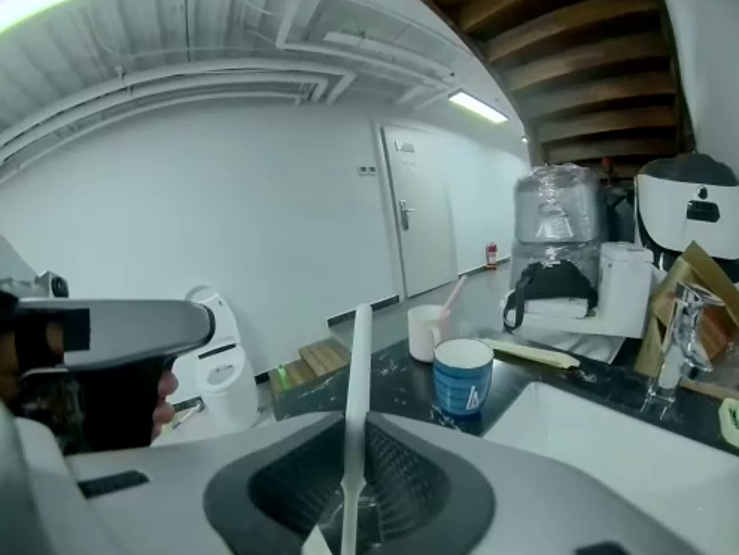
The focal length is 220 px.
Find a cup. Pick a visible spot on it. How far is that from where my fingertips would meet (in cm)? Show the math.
Where the fingertips would meet: pixel (344, 409), depth ≈ 10.7 cm
Cup: pixel (426, 321), depth ≈ 39.1 cm
Ahead = object depth - fingertip depth = 39.1 - 10.7 = 28.4 cm
Right of the fingertips ≈ 13.0 cm
Down from the fingertips ≈ -2.1 cm
Distance = √(ahead² + right² + down²) = √(28.4² + 13.0² + (-2.1)²) = 31.3 cm
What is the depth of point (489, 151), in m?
3.028
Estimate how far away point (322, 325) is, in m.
2.207
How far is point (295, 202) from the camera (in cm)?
187.6
